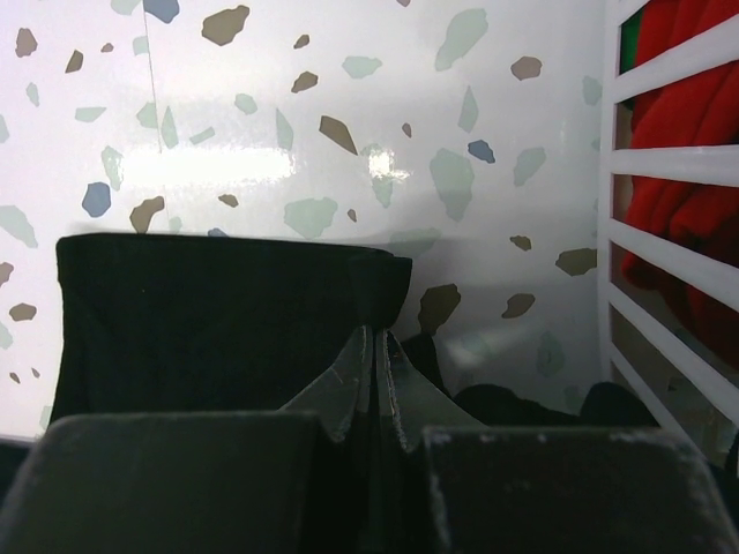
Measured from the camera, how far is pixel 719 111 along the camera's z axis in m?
0.080

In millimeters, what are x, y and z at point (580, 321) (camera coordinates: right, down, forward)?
(81, 15, 181)

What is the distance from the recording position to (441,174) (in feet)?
0.565

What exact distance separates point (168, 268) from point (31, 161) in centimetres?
7.1

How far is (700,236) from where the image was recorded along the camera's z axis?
4.04 inches

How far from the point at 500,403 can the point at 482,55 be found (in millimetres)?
134

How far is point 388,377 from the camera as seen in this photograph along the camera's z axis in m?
0.100

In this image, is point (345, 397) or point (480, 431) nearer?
point (480, 431)

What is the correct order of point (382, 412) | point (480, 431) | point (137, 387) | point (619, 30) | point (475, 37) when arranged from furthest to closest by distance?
point (137, 387)
point (475, 37)
point (619, 30)
point (382, 412)
point (480, 431)

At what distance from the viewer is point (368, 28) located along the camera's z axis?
16.2 cm

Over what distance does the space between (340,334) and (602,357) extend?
0.107 m

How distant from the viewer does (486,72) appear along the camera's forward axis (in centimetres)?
16.1

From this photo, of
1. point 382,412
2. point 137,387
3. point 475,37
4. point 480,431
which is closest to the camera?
point 480,431

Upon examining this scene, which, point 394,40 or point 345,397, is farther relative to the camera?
point 394,40

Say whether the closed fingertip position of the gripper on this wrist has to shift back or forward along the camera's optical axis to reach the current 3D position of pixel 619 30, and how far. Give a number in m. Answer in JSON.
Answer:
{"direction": "back", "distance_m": 0.022}

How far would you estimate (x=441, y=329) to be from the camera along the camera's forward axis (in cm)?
18.8

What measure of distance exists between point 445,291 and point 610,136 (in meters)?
0.080

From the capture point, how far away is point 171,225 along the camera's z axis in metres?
0.188

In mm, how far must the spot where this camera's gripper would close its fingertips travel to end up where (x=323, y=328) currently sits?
48

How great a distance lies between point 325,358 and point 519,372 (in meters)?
0.082

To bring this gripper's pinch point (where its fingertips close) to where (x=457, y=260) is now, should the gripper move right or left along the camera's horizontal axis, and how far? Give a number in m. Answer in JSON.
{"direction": "right", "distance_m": 0.033}

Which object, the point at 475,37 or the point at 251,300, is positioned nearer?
the point at 475,37

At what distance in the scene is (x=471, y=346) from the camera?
189mm

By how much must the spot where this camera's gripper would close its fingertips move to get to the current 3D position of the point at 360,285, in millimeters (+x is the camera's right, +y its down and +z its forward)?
(-6, -17, 32)

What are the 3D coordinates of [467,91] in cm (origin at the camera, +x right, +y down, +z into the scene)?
(3.2, -7.0, 16.4)

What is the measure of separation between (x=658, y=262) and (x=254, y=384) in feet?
0.533

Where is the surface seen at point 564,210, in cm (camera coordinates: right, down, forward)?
(7.0, -2.8, 17.1)
